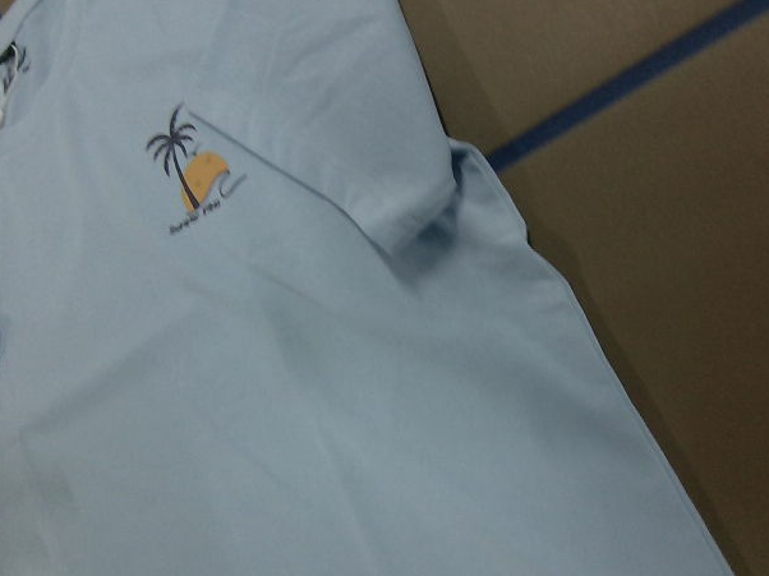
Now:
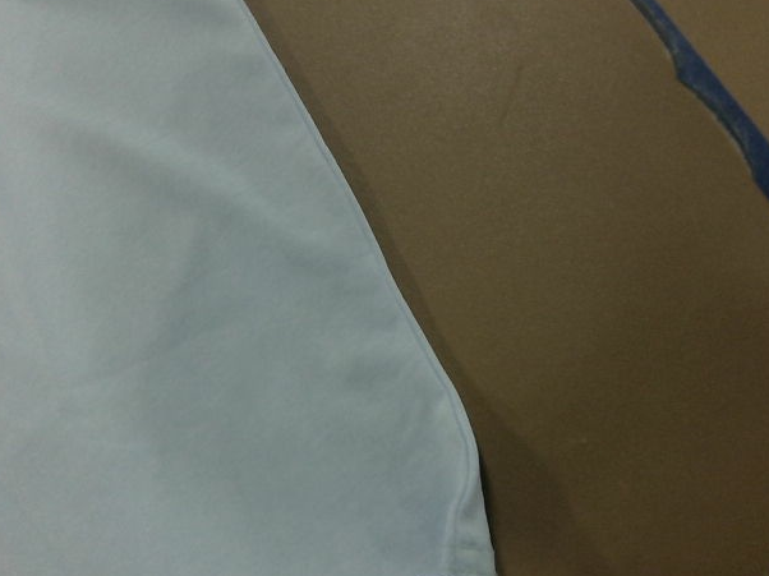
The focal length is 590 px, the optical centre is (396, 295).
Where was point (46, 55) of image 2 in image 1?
[397, 407]
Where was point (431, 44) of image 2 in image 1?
out of view
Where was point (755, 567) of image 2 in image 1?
out of view
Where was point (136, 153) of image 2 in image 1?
[517, 551]
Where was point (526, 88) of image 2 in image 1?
out of view
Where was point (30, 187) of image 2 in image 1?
[400, 547]
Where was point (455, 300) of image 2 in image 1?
out of view
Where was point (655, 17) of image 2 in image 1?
out of view
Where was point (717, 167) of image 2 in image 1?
out of view
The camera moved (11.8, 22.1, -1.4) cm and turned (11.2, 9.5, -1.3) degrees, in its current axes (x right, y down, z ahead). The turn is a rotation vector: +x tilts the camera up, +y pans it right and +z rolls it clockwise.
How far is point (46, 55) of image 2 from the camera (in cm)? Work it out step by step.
Match in image 1: (397, 407)
Lens distortion: small
Corrected for the turn = (397, 407) rotated by (-11.2, -9.5, 1.3) degrees = (291, 534)
Parallax in y = 534 − 55 = 479 px
Pixels from centre = 534 − 295 = 239 px
Depth = (focal length × move down − pixels from centre × move ahead) ÷ parallax = (590 × 22.1 − 239 × (-1.4)) ÷ 479 = (13039 − (-334.6)) ÷ 479 = 13373.6 ÷ 479 = 27.9 cm
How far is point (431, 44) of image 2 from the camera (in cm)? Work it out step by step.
Match in image 1: out of view, so can't triangulate
Depth by eye ≈ 22.1 cm
